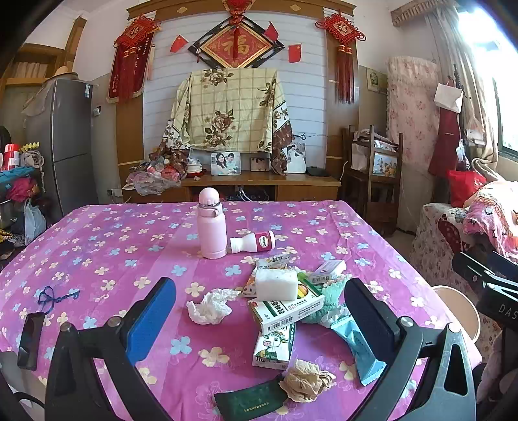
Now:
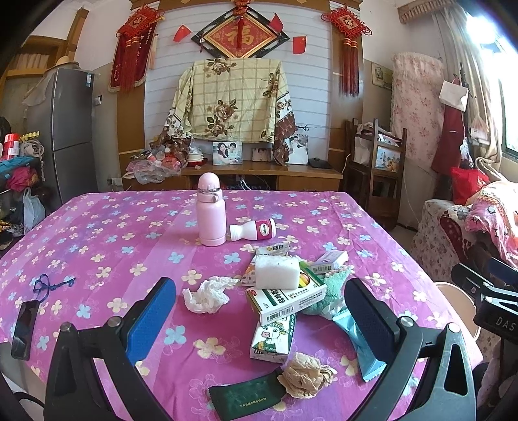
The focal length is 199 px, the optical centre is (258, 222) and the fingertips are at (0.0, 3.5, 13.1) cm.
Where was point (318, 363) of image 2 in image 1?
[317, 369]
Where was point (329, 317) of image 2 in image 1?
[327, 325]
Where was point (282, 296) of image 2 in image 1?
[282, 307]
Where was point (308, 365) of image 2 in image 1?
[307, 371]
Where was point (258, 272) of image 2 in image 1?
[258, 285]
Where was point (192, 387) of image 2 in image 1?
[199, 394]
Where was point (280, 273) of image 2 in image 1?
[279, 286]
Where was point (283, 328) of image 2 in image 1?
[283, 337]
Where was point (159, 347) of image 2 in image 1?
[165, 356]
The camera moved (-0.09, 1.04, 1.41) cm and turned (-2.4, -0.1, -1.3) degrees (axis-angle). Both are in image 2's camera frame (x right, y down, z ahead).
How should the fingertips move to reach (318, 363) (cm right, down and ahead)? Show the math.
Match in image 1: (317, 369)
Lens distortion: too large to triangulate
Depth: about 17.8 cm
Right of the camera: about 6.8 cm
Down from the camera: about 16.0 cm
Offset = (right, down, depth) - fingertips = (6.8, 16.0, 17.8) - (0.0, 3.5, 13.1) = (6.8, 12.5, 4.7) cm
Would the fingertips close on that exact spot? no
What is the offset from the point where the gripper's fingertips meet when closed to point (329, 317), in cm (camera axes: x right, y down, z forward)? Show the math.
Match in image 1: (327, 325)
Lens distortion: too large to triangulate
Depth: about 26.6 cm
Right of the camera: about 10.8 cm
Down from the camera: about 14.4 cm
Offset = (right, down, depth) - fingertips = (10.8, 14.4, 26.6) - (0.0, 3.5, 13.1) = (10.8, 10.9, 13.5) cm
Would the fingertips close on that exact spot? no
